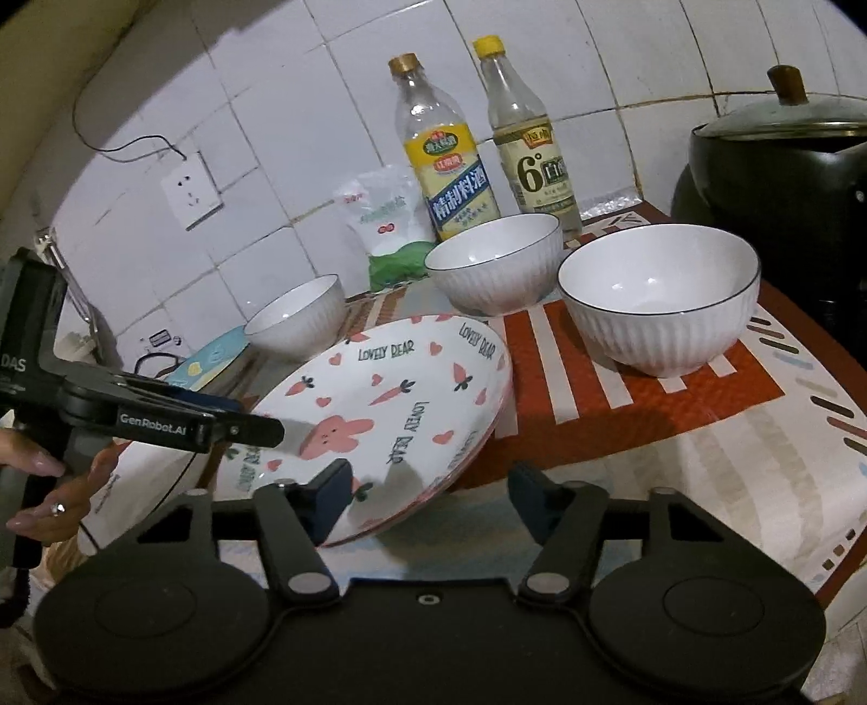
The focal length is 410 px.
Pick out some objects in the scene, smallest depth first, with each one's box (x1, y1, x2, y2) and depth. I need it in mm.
- white bowl: [558, 224, 760, 378]; 224 mm
- white bowl: [425, 214, 563, 316]; 272 mm
- clear plastic bottle: [474, 35, 581, 240]; 368 mm
- white bowl: [244, 274, 346, 362]; 370 mm
- clear plastic bottle: [389, 53, 500, 240]; 374 mm
- white green plastic bag: [335, 165, 436, 291]; 454 mm
- white wall socket: [161, 152, 223, 230]; 470 mm
- blue plate: [165, 326, 249, 391]; 543 mm

